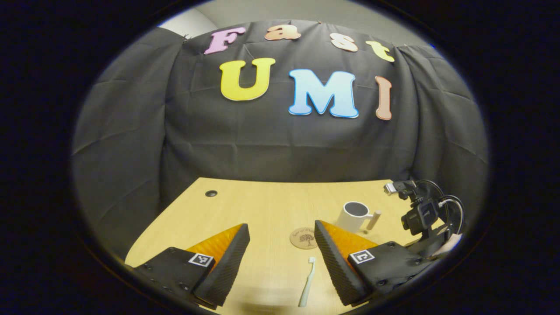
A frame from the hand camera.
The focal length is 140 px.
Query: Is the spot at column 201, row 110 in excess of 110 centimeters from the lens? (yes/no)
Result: no
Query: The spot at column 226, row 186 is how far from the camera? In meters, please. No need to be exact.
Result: 0.66 meters
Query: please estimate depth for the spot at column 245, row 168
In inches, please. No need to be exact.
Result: 32 inches
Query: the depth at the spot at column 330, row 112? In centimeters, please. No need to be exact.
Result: 74 centimeters
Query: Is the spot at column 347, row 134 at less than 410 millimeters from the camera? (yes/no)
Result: no
